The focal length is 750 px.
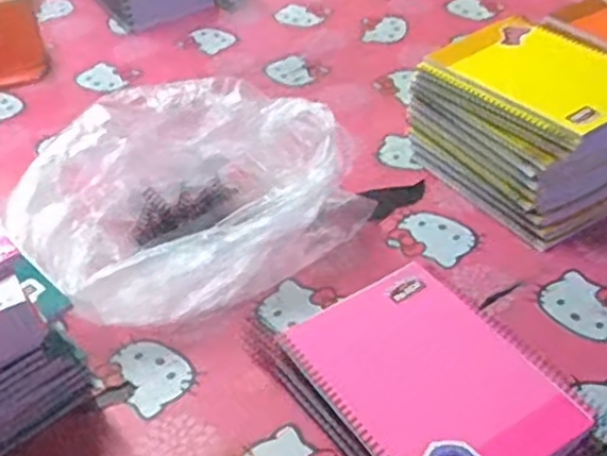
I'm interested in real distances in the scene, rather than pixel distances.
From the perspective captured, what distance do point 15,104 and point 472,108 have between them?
603 mm

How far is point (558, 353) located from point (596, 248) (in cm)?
15.2

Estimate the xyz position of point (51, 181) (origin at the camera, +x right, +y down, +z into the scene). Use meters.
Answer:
(-0.254, -0.047, 0.749)

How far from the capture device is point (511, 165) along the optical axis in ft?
2.525

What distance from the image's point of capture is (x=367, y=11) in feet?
4.164

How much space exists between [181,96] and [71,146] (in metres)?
0.119

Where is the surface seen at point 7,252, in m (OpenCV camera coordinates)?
(-0.200, 0.017, 0.502)

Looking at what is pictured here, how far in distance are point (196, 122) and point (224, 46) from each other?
15.04 inches

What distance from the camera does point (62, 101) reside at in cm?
100.8

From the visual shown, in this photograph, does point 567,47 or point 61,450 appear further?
point 567,47

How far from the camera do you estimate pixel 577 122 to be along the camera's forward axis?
0.746 meters

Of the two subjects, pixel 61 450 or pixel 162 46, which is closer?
pixel 61 450

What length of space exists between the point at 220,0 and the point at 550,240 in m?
0.694

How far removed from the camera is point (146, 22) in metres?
1.158

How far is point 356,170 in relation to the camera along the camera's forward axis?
2.951 feet

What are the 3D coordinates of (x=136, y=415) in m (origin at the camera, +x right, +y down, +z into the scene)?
(-0.140, 0.156, 0.629)

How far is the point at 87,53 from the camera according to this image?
1.106 m

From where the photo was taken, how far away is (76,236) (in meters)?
0.677

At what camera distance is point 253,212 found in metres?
0.687

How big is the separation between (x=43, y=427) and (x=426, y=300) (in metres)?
0.341

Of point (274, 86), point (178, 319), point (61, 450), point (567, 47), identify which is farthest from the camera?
point (274, 86)

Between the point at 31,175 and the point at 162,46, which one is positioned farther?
the point at 162,46

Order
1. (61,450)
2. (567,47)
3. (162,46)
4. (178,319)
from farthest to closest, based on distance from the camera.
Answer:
(162,46)
(567,47)
(178,319)
(61,450)
